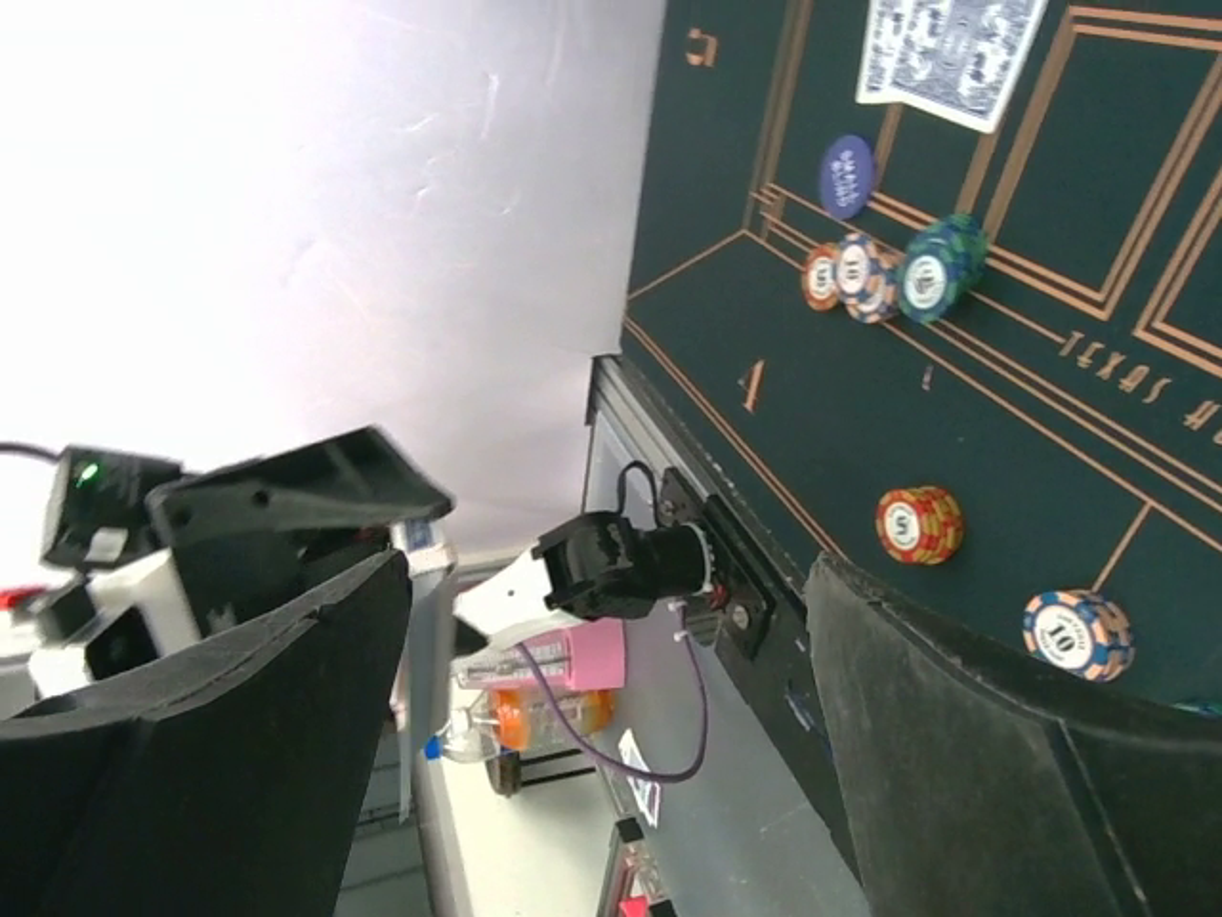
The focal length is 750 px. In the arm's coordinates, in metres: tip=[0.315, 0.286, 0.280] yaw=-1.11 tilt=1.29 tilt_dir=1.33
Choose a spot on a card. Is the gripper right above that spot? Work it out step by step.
Card: pixel (965, 48)
Where the gripper would land: right of the picture
Gap right in the picture: about -0.176 m
Gap up in the picture: about 0.179 m
Picture right, in the arm's axes = (cos(yaw), sin(yaw)) = (cos(-1.11), sin(-1.11)) = (0.445, -0.896)
Picture up, in the arm's axes = (-sin(yaw), cos(yaw)) = (0.896, 0.445)
Move = gap right * picture right + gap up * picture up = -0.176 * (0.445, -0.896) + 0.179 * (0.896, 0.445) = (0.082, 0.237) m
Target = tip + move = (0.315, 0.286) + (0.082, 0.237) = (0.397, 0.523) m
Length of the move = sqrt(0.082^2 + 0.237^2) = 0.251 m
Lined up (within 0.02 m)? 0.251 >= 0.02, so no
